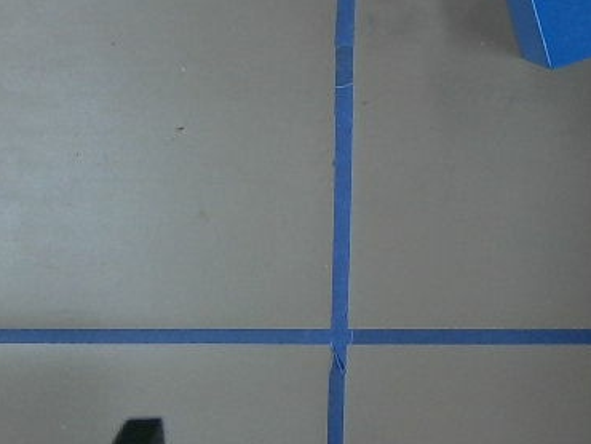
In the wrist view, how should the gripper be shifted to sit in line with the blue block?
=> right: 107mm and up: 109mm
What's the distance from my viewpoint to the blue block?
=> approx. 365mm
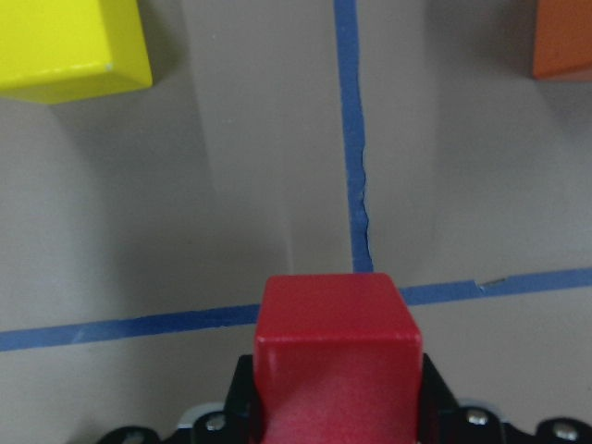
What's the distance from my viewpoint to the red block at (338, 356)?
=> approx. 129mm
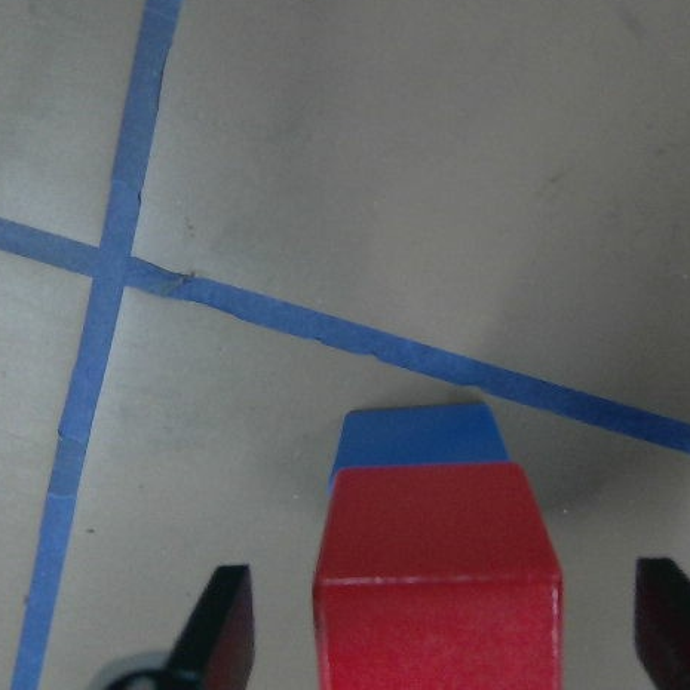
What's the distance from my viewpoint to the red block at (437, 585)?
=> approx. 133mm
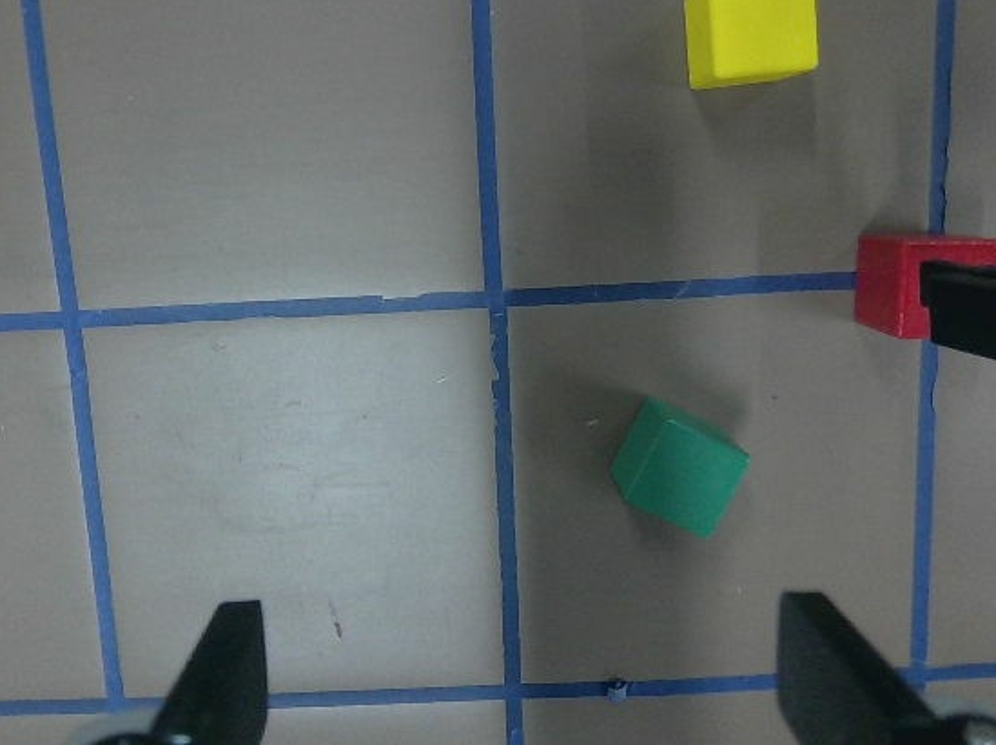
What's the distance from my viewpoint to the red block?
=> approx. 425mm
